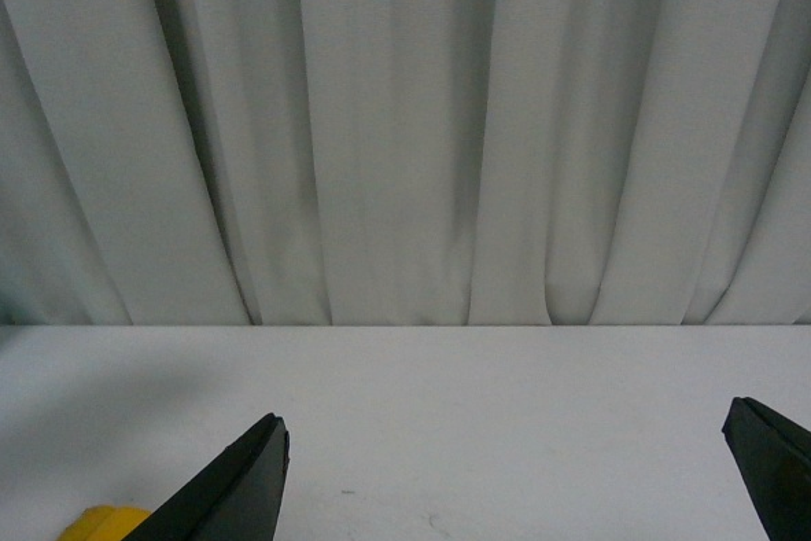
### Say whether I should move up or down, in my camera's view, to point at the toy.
down

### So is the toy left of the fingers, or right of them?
left

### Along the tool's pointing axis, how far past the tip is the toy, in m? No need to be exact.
0.14

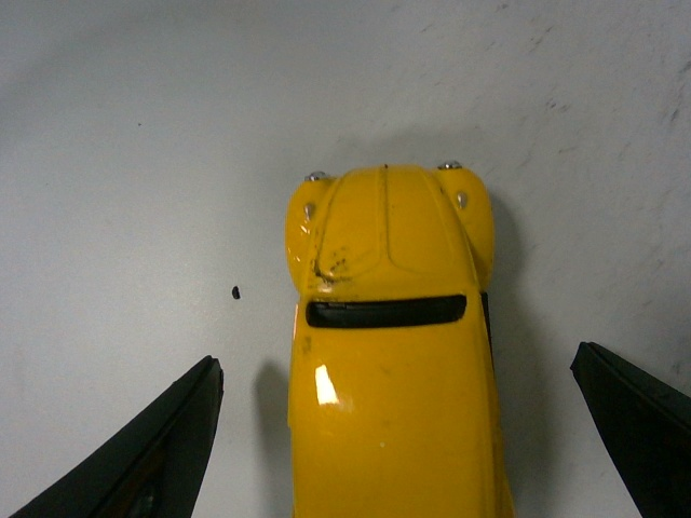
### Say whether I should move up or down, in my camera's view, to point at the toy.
up

